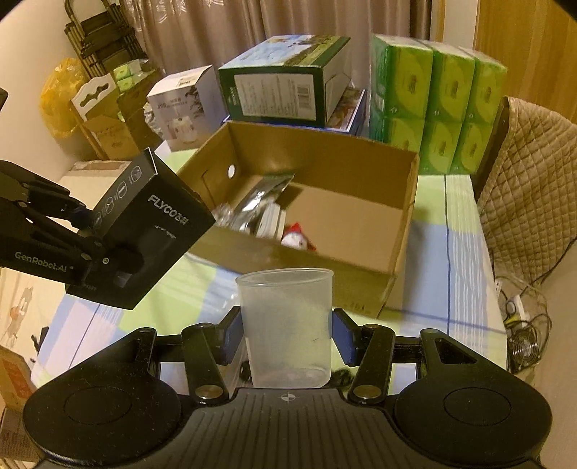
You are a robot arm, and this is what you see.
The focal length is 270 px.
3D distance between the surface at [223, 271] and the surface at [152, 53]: 189.8 centimeters
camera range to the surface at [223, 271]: 42.1 centimeters
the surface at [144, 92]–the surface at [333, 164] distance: 118.7 centimeters
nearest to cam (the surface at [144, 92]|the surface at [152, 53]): The surface at [144, 92]
